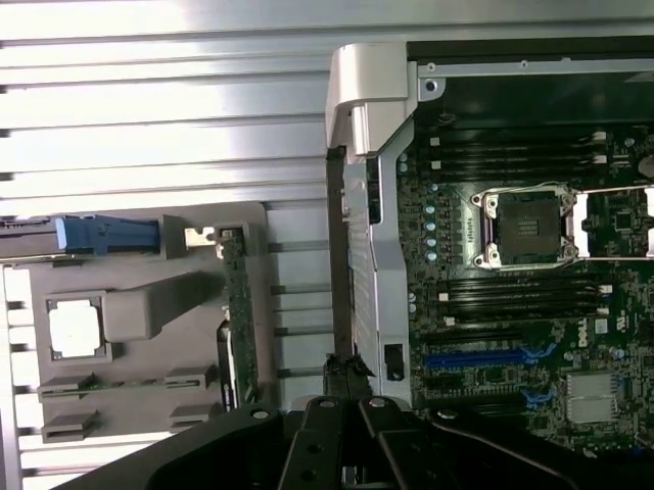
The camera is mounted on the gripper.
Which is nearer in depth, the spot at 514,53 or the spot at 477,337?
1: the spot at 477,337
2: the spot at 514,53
2
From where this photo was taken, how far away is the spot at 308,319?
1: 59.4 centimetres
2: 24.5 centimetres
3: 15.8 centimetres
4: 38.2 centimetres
4
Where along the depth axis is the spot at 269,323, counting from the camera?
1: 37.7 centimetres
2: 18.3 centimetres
1
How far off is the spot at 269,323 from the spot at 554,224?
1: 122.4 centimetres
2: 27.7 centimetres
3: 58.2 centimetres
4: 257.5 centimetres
2
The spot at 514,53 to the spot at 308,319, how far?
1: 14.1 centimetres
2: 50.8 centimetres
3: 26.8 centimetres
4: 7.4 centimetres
3
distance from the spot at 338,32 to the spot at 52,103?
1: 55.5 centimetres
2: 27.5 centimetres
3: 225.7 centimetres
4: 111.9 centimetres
2
